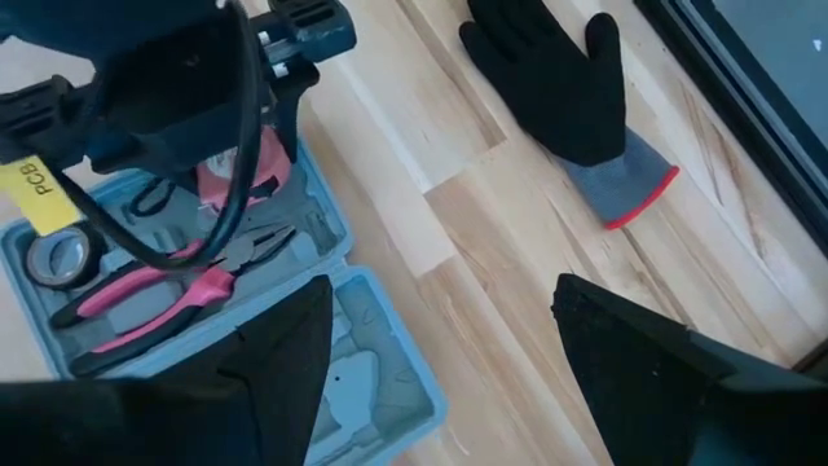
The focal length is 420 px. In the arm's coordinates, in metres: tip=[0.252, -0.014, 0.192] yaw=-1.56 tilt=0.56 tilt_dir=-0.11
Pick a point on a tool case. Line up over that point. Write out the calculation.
Tool case: at (383, 400)
Spot straight below the gripper: (405, 311)
Offset right in the picture ≈ -0.016 m
Offset up in the picture ≈ -0.061 m
Picture right, in the arm's axes = (cos(yaw), sin(yaw)) = (cos(-1.56), sin(-1.56)) = (0.011, -1.000)
Picture up, in the arm's axes = (-sin(yaw), cos(yaw)) = (1.000, 0.011)
Move = offset right · picture right + offset up · picture up = -0.016 · (0.011, -1.000) + (-0.061) · (1.000, 0.011) = (-0.061, 0.015) m
Goal = tip + move = (0.252, -0.014) + (-0.061, 0.015) = (0.191, 0.001) m
Length of the move = √((-0.061)² + 0.015²) = 0.063 m
Lined up before the move (within 0.02 m)? 0.063 ≥ 0.02, so no
